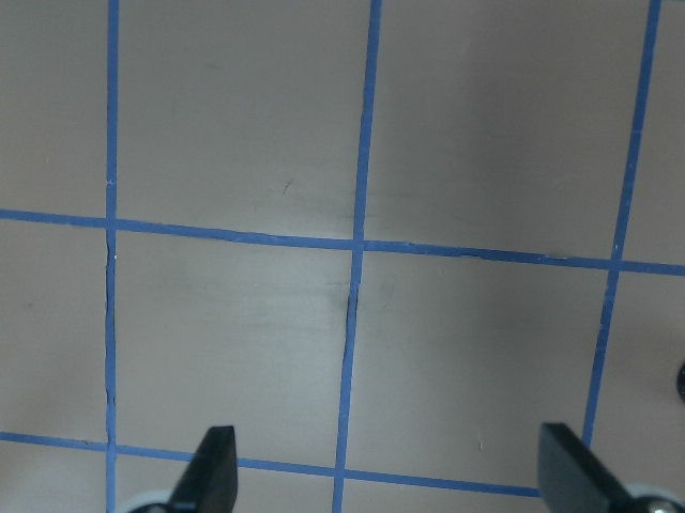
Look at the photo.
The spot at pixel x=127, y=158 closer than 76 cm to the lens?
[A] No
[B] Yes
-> [B] Yes
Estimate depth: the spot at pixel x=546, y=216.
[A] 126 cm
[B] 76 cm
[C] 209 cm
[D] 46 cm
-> [D] 46 cm
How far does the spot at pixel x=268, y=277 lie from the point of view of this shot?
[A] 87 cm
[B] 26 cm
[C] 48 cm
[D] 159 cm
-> [C] 48 cm
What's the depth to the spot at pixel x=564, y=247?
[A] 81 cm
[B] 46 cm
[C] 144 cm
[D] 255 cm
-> [B] 46 cm
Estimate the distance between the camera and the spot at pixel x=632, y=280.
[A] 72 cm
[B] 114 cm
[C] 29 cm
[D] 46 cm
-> [D] 46 cm
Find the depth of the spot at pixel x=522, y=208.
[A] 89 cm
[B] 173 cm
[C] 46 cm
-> [C] 46 cm
